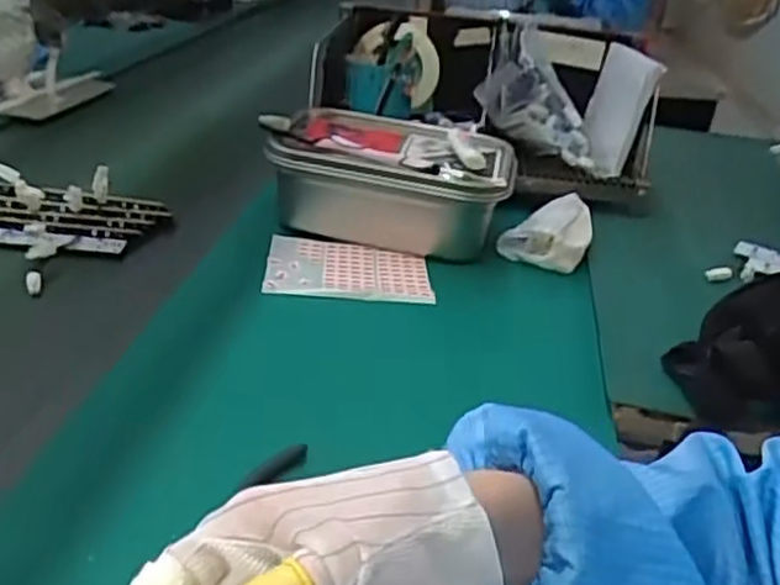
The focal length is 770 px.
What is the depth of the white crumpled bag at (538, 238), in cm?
78.3
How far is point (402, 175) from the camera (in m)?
0.751
